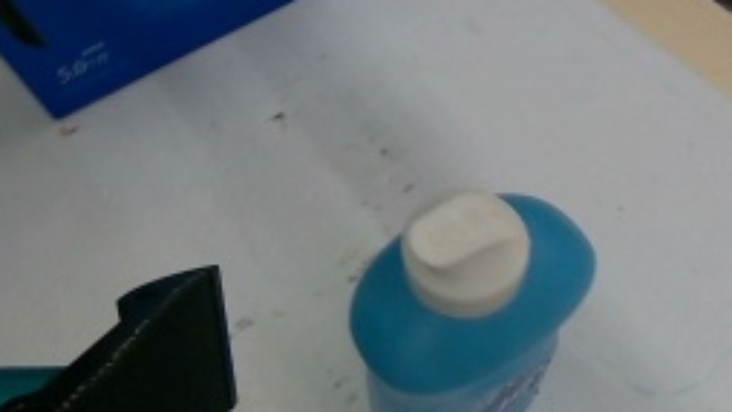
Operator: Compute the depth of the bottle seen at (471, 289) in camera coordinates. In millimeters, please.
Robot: approximately 153 millimeters
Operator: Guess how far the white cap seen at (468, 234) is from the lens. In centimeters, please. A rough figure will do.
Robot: approximately 15 centimeters
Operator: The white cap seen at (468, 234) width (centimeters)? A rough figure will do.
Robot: approximately 3 centimeters
